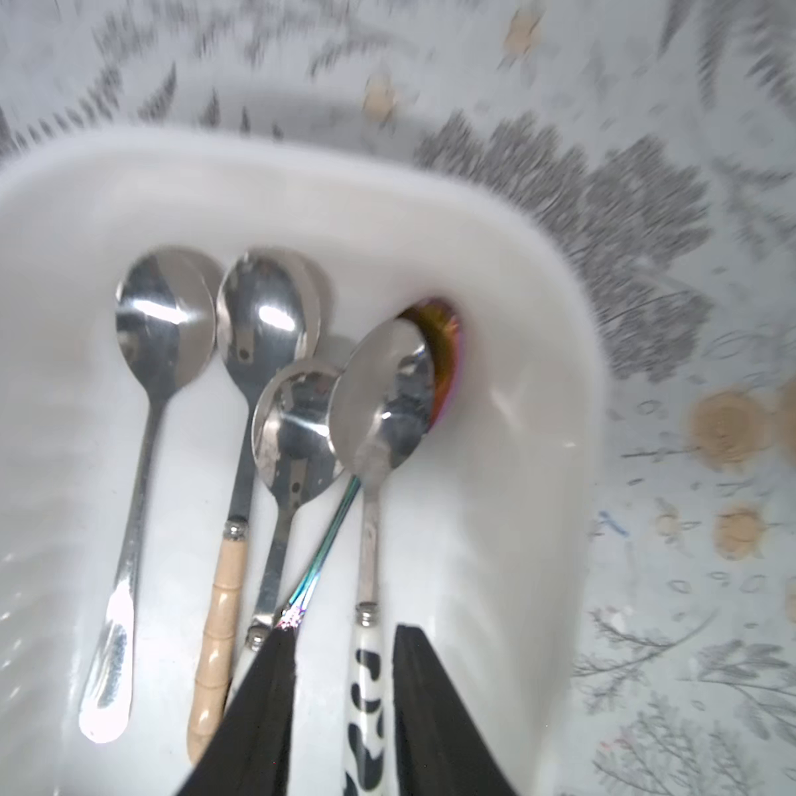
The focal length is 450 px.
Before grasping the silver spoon seen at (268, 296), should you move the gripper right? Return JSON.
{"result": false}
What is the forward (approach-axis) distance from the jaw tips to the silver spoon seen at (268, 296), in metres? Return JSON.
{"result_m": 0.081}
Looking at the wrist camera feed, what's the up/down separation between the silver spoon seen at (268, 296) and the gripper's pointing line, in metres? Return JSON. Count up as positive.
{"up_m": 0.050}
